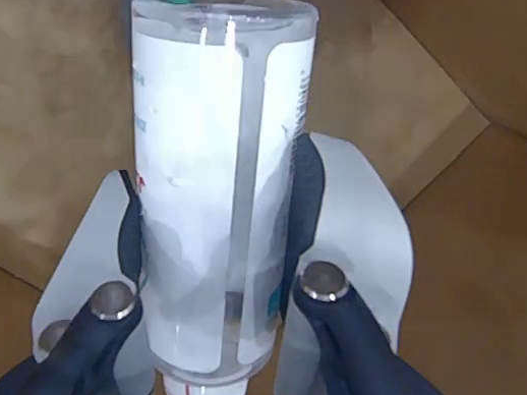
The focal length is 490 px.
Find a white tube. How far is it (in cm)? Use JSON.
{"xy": [223, 68], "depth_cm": 9.1}
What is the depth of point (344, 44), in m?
0.221
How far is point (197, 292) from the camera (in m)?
0.111
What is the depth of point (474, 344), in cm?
18.9
